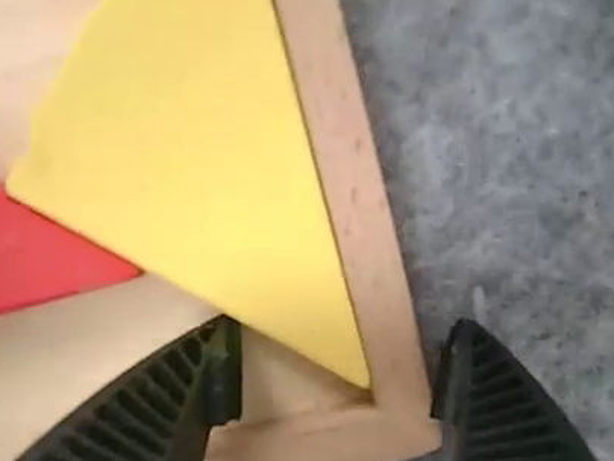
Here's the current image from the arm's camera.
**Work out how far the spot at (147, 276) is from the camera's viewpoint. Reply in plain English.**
The spot at (147, 276) appears at a camera distance of 120 mm.

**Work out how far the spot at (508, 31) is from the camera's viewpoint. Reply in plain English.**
The spot at (508, 31) appears at a camera distance of 117 mm.

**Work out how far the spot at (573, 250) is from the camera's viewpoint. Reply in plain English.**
The spot at (573, 250) appears at a camera distance of 122 mm.

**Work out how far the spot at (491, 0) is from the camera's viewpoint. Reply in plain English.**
The spot at (491, 0) appears at a camera distance of 116 mm.

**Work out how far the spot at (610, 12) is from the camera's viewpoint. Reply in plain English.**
The spot at (610, 12) appears at a camera distance of 117 mm.

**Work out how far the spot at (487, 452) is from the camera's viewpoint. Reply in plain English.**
The spot at (487, 452) appears at a camera distance of 93 mm.

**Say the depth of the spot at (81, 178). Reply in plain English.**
The spot at (81, 178) sits 110 mm from the camera.

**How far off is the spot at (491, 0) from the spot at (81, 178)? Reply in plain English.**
The real-world distance between the spot at (81, 178) and the spot at (491, 0) is approximately 74 mm.

